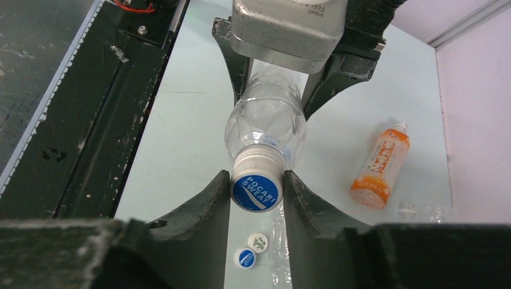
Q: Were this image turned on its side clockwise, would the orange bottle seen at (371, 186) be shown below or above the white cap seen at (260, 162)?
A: Below
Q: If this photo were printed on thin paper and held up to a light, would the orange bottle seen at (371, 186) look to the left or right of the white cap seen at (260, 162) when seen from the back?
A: Left
